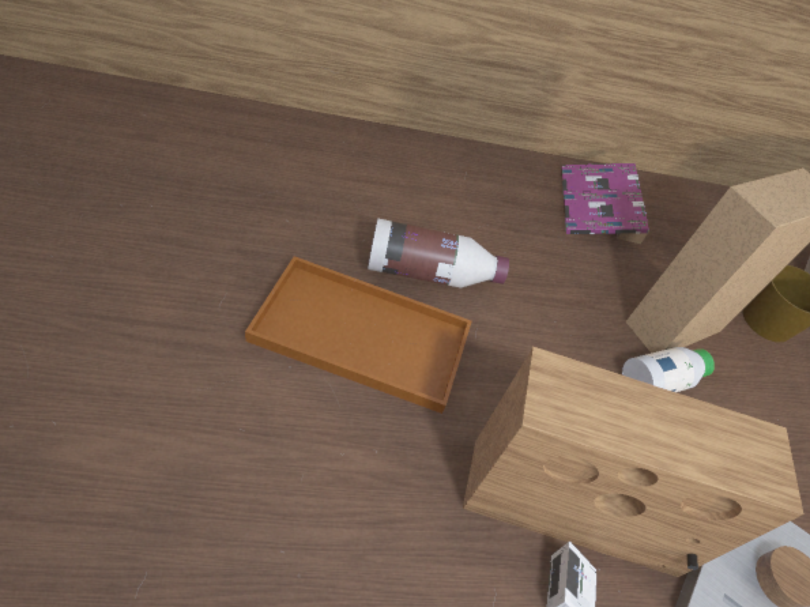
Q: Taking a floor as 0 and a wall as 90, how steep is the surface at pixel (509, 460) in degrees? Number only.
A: 90
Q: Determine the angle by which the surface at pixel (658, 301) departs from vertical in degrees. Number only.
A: 0
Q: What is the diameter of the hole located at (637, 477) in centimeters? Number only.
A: 2.6
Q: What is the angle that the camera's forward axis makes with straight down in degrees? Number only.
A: 40
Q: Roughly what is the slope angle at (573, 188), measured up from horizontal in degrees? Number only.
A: 19
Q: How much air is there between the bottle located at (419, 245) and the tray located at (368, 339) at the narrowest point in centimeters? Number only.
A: 1.8
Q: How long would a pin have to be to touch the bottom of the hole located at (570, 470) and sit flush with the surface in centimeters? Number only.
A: 0.3
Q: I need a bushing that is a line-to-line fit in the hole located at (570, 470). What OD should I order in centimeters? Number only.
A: 3.8
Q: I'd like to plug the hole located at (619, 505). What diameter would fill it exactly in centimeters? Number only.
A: 3.7
